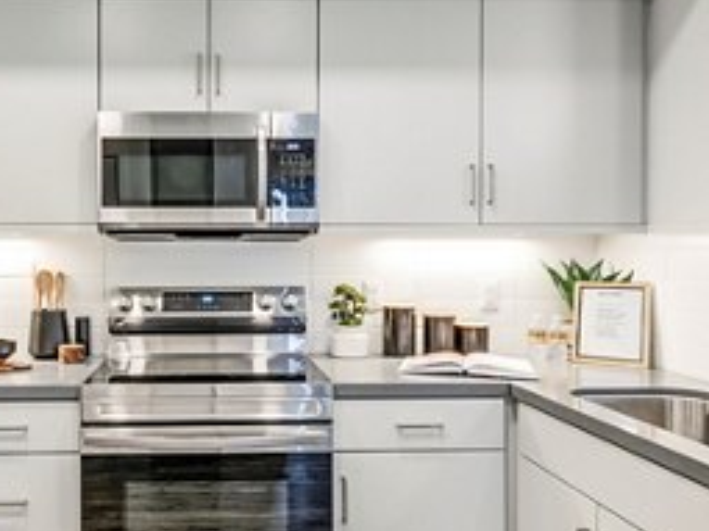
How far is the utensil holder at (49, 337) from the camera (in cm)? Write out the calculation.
Edges: (48, 308), (48, 360)
True span ~ 17.9 cm
Span in pixels = 360 - 308 = 52 px
Focal length ~ 980 px
Distance from the camera = focal length * true span / span in pixels = 980 * 17.9 / 52 = 337.3 cm
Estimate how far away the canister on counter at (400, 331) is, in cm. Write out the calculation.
Edges: (399, 305), (399, 357)
True span ~ 18.3 cm
Span in pixels = 357 - 305 = 52 px
Distance from the camera = focal length * true span / span in pixels = 980 * 18.3 / 52 = 344.9 cm
